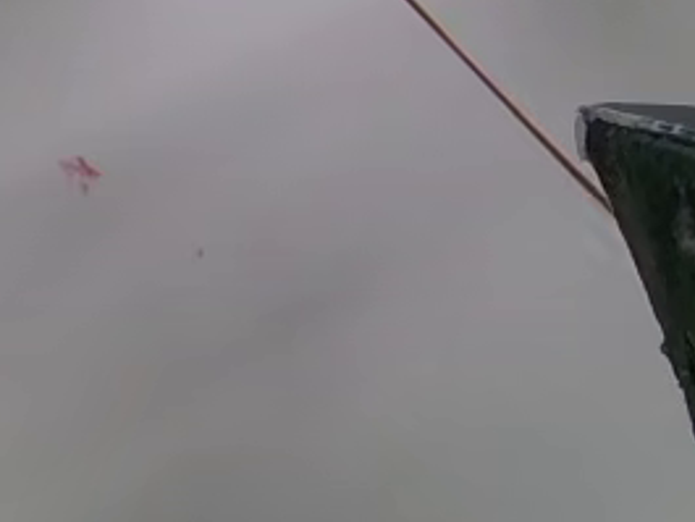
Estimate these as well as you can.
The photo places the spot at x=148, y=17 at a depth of 30.9 centimetres.
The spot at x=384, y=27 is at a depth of 34.3 centimetres.
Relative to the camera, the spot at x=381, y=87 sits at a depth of 33.0 centimetres.
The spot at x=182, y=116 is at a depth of 29.7 centimetres.
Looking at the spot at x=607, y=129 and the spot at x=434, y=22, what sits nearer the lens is the spot at x=607, y=129.
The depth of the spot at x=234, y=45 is 31.7 centimetres.
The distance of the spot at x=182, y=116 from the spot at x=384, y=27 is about 8.3 centimetres.
